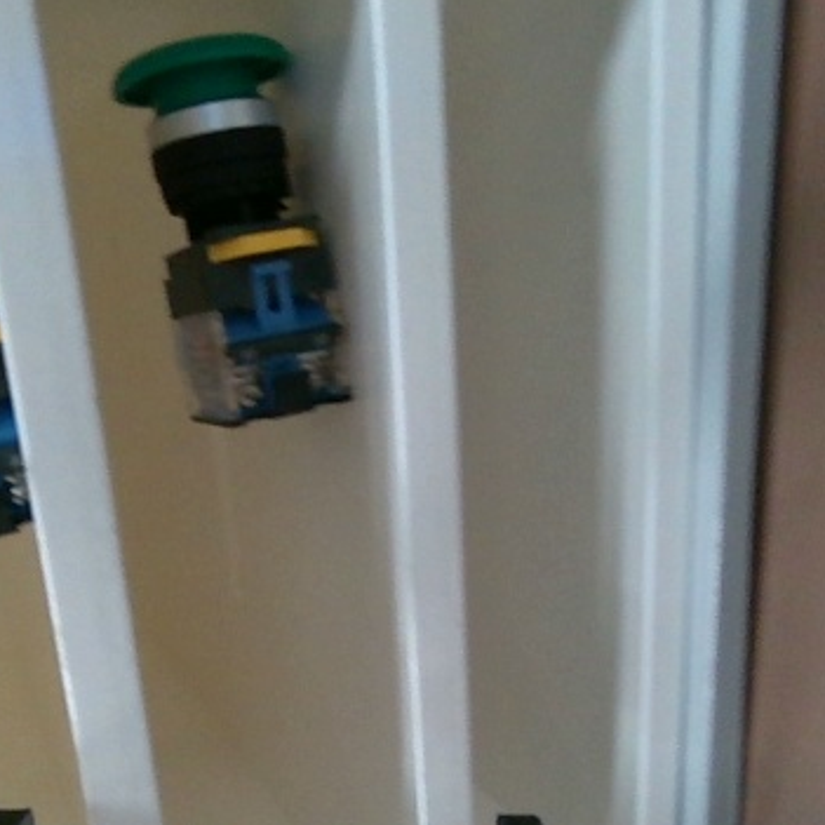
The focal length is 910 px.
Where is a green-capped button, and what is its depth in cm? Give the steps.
Location: (203, 71)
Edge pixels: (115, 87), (290, 55)
Size in pixels = sqrt((290 - 115)^2 + (87 - 55)^2) = 178 px
Physical size: about 3.6 cm
Depth = focal length * physical size / size in pixels = 910 * 3.6 / 178 = 18.4 cm
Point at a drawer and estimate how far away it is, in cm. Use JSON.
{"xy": [43, 548], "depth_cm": 14.2}
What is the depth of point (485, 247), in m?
0.25
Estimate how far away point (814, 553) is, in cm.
20.1
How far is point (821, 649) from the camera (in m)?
0.20
